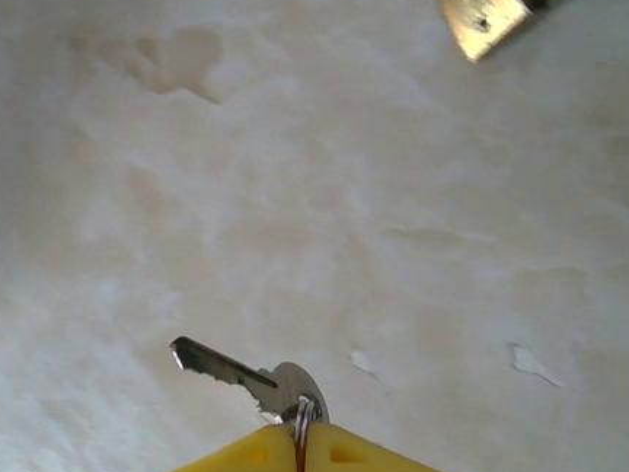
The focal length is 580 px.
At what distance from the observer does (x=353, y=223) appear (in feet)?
0.629

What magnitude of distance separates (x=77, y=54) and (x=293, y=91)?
101 millimetres

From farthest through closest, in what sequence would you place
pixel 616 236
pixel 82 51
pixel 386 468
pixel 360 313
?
pixel 82 51 > pixel 360 313 > pixel 616 236 > pixel 386 468

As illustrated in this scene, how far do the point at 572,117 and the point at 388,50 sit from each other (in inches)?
2.36

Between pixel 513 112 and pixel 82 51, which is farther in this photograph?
pixel 82 51

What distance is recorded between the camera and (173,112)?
0.217 m

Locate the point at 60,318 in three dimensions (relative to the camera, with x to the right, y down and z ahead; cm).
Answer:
(-10.9, 3.5, 24.1)

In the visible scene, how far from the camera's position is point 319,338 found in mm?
197

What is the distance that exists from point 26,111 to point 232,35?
0.105 m

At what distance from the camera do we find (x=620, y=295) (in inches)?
6.41

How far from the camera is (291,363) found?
20.1 cm

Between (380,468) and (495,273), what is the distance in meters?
0.111

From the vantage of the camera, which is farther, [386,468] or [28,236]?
[28,236]

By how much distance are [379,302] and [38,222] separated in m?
0.155

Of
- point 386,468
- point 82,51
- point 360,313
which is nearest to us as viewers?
point 386,468

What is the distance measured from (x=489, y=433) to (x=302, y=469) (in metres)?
0.119

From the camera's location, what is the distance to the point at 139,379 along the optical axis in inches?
8.91

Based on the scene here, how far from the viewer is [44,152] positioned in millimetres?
243

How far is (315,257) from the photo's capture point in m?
0.197

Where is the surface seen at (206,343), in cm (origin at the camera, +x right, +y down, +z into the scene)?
(-4.1, 4.0, 21.4)

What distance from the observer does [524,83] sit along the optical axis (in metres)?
0.171

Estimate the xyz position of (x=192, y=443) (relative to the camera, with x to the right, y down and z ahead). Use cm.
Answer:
(-4.7, 8.0, 21.7)
